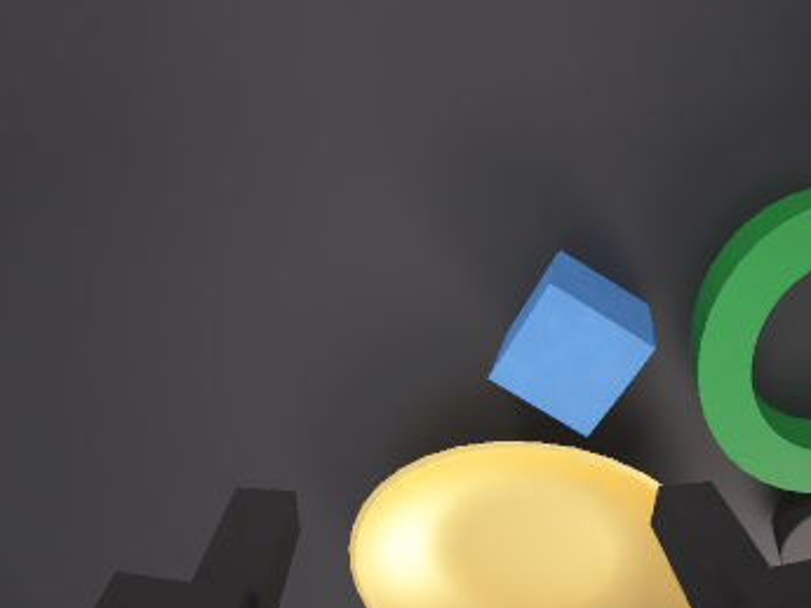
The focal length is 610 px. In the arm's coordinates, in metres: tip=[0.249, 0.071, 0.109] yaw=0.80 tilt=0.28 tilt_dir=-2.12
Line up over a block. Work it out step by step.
Block: at (574, 346)
Going straight down, the gripper lands at: (533, 346)
Offset right in the picture: about 0.013 m
Offset up in the picture: about 0.002 m
Picture right, in the arm's axes = (cos(yaw), sin(yaw)) = (cos(0.80), sin(0.80)) = (0.697, 0.717)
Picture up, in the arm's axes = (-sin(yaw), cos(yaw)) = (-0.717, 0.697)
Move = offset right * picture right + offset up * picture up = 0.013 * (0.697, 0.717) + 0.002 * (-0.717, 0.697) = (0.008, 0.011) m
Goal = tip + move = (0.249, 0.071) + (0.008, 0.011) = (0.257, 0.082) m
Length of the move = sqrt(0.008^2 + 0.011^2) = 0.014 m
Lined up before the move (within 0.02 m)? 0.014 < 0.02, so yes
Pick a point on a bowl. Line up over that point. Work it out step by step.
Bowl: at (523, 571)
Going straight down, the gripper lands at: (533, 346)
Offset right in the picture: about 0.003 m
Offset up in the picture: about -0.135 m
Picture right, in the arm's axes = (cos(yaw), sin(yaw)) = (cos(0.80), sin(0.80)) = (0.697, 0.717)
Picture up, in the arm's axes = (-sin(yaw), cos(yaw)) = (-0.717, 0.697)
Move = offset right * picture right + offset up * picture up = 0.003 * (0.697, 0.717) + (-0.135) * (-0.717, 0.697) = (0.099, -0.092) m
Goal = tip + move = (0.249, 0.071) + (0.099, -0.092) = (0.348, -0.021) m
Length of the move = sqrt(0.099^2 + (-0.092)^2) = 0.135 m
Lined up before the move (within 0.02 m)? 0.135 >= 0.02, so no
